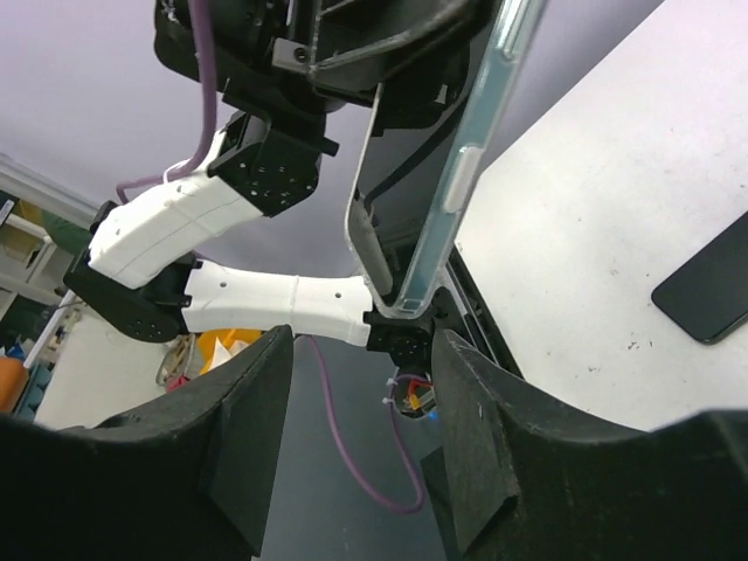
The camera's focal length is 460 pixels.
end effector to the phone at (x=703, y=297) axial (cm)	15.9
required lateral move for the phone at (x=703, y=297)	right
